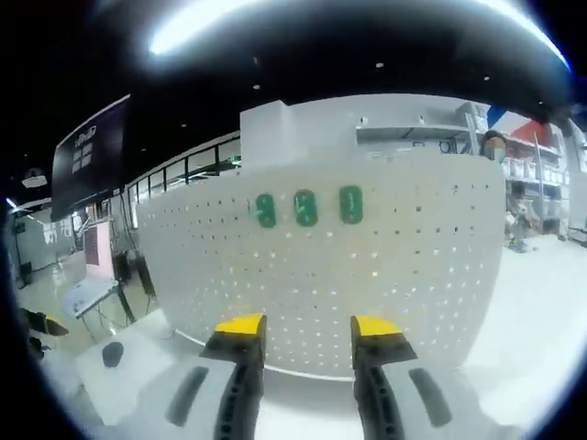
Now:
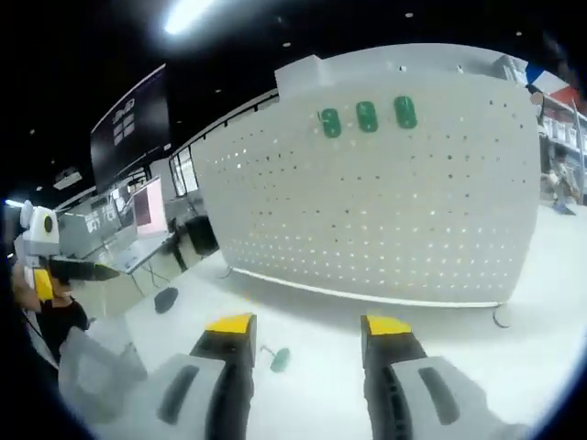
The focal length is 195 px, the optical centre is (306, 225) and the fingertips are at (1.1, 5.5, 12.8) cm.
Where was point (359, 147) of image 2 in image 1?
[296, 240]
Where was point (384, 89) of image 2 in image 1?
[329, 176]
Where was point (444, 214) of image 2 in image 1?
[398, 294]
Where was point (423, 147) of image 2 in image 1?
[367, 243]
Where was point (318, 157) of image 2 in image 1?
[254, 245]
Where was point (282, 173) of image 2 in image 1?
[218, 256]
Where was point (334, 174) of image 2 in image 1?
[268, 266]
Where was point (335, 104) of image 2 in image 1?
[272, 191]
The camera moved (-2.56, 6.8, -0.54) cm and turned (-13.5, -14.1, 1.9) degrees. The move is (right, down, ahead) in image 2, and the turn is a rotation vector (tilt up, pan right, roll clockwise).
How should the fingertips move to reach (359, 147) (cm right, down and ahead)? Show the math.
Same point in image 1: (296, 240)
Lens distortion: too large to triangulate
Estimated depth: about 23.9 cm
Right of the camera: about 7.1 cm
Down from the camera: about -10.5 cm
From the fingertips = (right, down, depth) - fingertips = (7.1, -10.5, 23.9) - (1.1, 5.5, 12.8) = (6.0, -16.0, 11.1) cm
Would the fingertips close on that exact spot? no
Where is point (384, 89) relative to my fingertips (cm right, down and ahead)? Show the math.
Same point in image 1: (329, 176)
Lens distortion: too large to triangulate
Estimated depth: about 18.7 cm
Right of the camera: about 10.0 cm
Down from the camera: about -17.2 cm
From the fingertips = (right, down, depth) - fingertips = (10.0, -17.2, 18.7) - (1.1, 5.5, 12.8) = (8.9, -22.7, 5.9) cm
Would the fingertips close on that exact spot? no
